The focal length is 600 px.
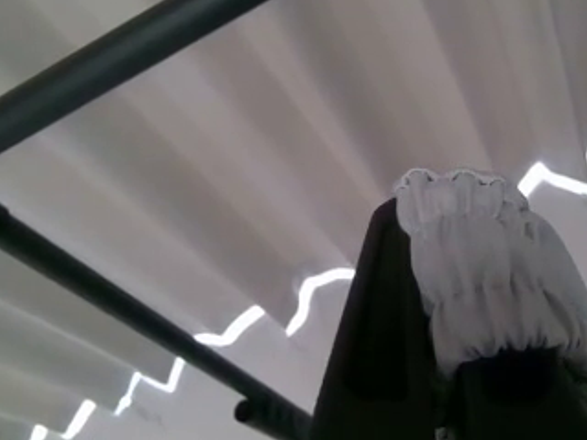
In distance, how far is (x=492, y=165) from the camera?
1.304 meters

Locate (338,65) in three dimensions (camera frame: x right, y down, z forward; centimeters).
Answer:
(8.7, -28.4, 109.1)

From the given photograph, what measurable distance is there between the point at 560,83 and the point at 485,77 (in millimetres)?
165

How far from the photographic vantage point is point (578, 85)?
119.4 cm

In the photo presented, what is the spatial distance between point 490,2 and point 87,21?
0.680 m

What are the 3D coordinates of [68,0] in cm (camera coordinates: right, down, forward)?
(-32.8, -32.5, 93.4)

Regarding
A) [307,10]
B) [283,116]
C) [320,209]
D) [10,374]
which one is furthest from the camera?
[10,374]

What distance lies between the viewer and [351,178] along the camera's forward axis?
1.308 m

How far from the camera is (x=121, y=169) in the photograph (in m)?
1.163

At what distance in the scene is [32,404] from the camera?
1.646 metres

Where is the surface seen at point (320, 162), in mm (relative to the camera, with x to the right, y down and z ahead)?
(62, -121, 1255)

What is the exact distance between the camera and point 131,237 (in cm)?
129.9

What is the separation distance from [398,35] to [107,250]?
0.748m

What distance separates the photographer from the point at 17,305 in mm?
1370

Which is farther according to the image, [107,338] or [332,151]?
[107,338]

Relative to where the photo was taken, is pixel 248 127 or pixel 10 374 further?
pixel 10 374

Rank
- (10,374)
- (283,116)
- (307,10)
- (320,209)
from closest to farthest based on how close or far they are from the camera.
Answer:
(307,10)
(283,116)
(320,209)
(10,374)

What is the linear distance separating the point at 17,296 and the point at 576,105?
1.275m

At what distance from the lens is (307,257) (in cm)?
147.4

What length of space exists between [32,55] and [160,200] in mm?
359

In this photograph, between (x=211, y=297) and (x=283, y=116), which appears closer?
(x=283, y=116)

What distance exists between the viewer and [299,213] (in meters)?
1.352

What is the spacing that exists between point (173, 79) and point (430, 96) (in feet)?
1.614
